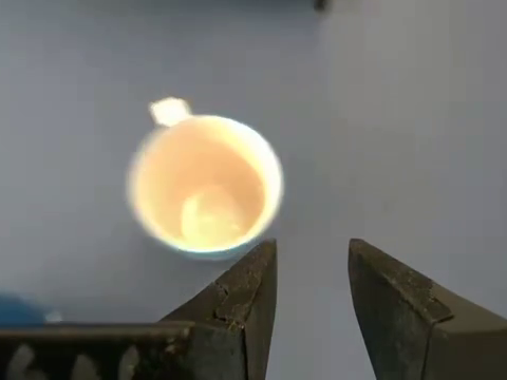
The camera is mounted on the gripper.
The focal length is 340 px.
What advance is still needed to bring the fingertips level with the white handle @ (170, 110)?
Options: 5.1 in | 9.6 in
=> 5.1 in
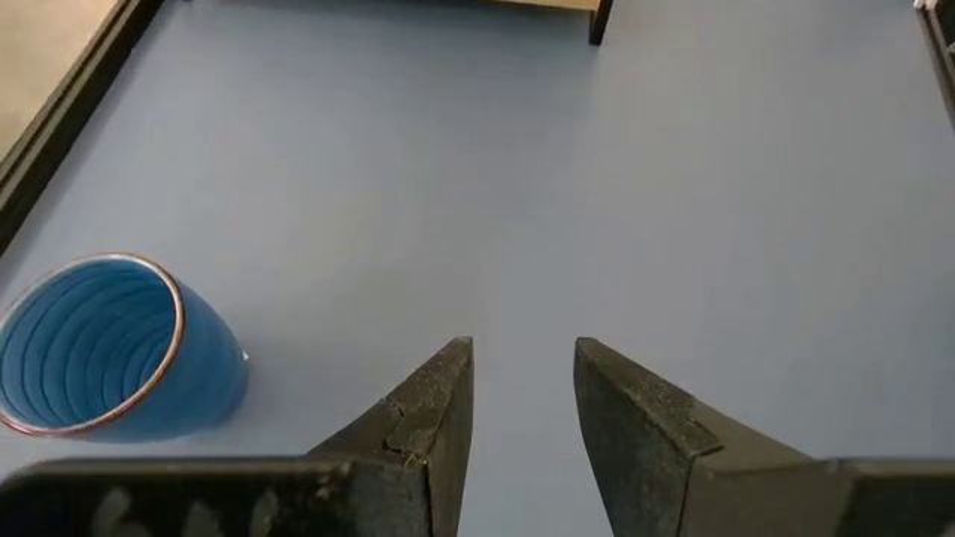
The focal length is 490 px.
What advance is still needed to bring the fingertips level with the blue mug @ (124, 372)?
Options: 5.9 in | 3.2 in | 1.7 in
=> 5.9 in
